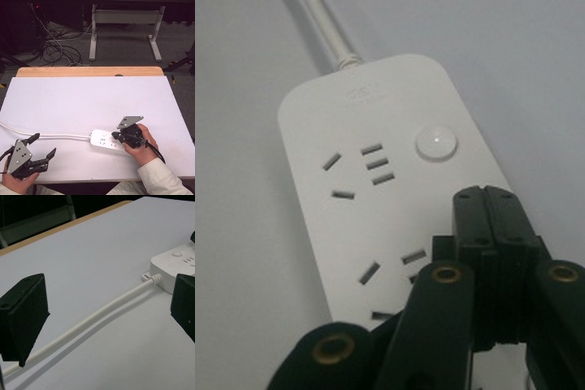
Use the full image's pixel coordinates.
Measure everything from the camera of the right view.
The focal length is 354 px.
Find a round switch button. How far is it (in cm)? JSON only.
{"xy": [436, 144], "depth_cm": 12.5}
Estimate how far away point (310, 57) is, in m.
0.183
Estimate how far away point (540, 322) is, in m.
0.068
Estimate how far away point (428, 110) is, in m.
0.133
